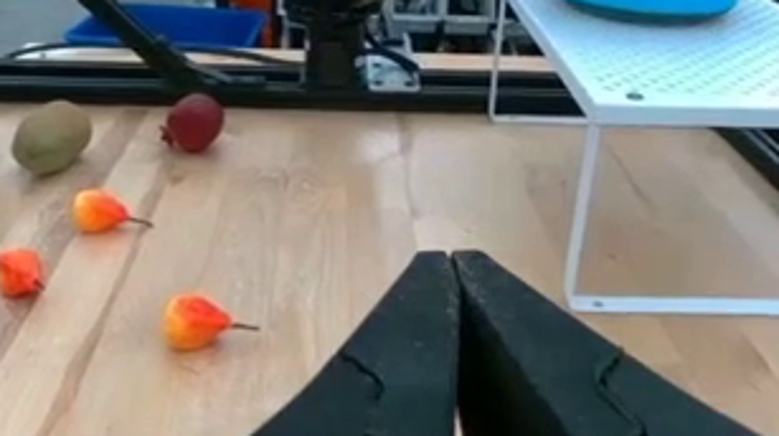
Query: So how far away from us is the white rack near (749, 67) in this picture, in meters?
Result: The camera is 0.506 m from the white rack near (749, 67).
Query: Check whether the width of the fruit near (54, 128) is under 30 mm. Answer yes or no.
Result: No
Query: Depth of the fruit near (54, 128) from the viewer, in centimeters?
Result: Maybe 63.8 cm.
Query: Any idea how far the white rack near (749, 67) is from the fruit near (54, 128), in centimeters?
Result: They're about 49.9 cm apart.
